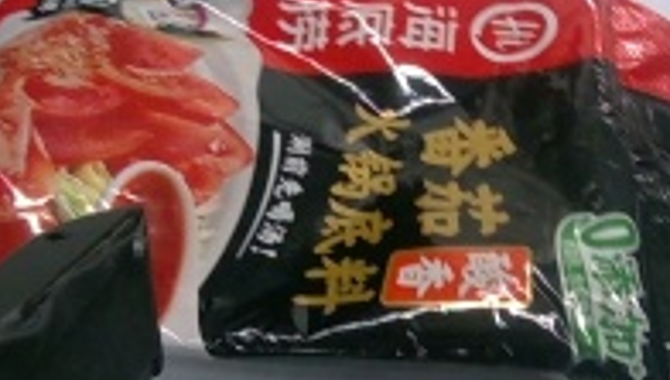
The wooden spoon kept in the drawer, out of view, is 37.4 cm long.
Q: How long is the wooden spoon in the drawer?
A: 37.4 cm
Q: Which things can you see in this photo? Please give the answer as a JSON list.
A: ["shiny printed food packet", "dark angular object at the lower left", "red and dark shiny packaging at the right edge", "pale surface"]
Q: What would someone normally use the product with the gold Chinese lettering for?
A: Making hot pot soup
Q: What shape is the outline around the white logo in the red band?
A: A circle
Q: Give an estimate of the distance between the surface at (x=326, y=8) and the packet at (x=282, y=176). No need to be exact.
A: 70 millimetres
Q: Which is the more distant of the surface at (x=357, y=162) and the surface at (x=405, y=340)?
A: the surface at (x=357, y=162)
Q: Find the depth of the surface at (x=415, y=282). No need to be exact.
A: 168 millimetres
Q: Need to know the nearer one: the packet at (x=282, y=176) or the surface at (x=312, y=11).
A: the packet at (x=282, y=176)
